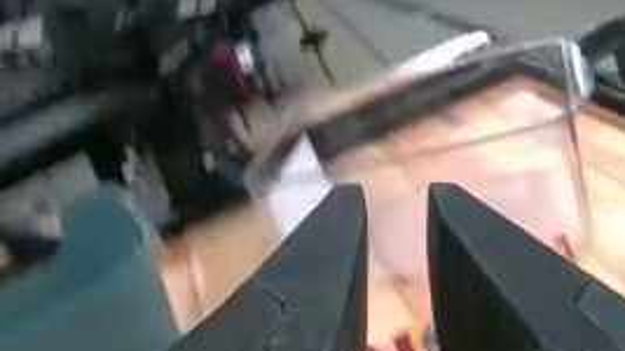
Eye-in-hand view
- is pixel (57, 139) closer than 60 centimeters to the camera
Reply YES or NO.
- NO
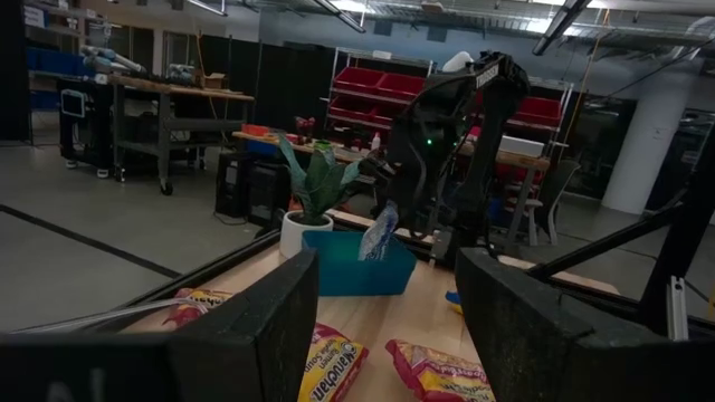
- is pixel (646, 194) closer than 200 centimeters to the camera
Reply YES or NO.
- NO
